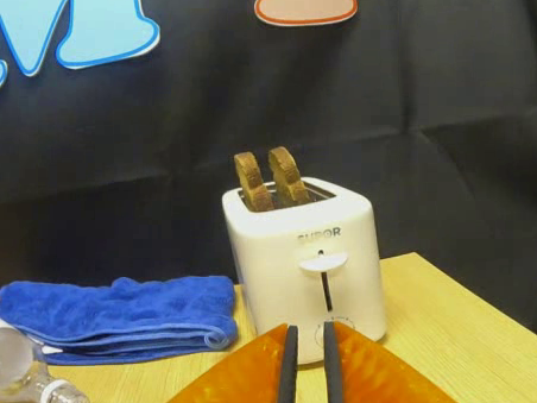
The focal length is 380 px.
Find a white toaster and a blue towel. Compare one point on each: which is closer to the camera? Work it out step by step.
White toaster: at (301, 246), depth ≈ 28.2 cm
Blue towel: at (132, 321), depth ≈ 35.0 cm
Compare the depths: 28.2 < 35.0
Answer: white toaster
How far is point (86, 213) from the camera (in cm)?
45.3
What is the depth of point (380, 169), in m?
0.558
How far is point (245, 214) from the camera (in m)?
0.326
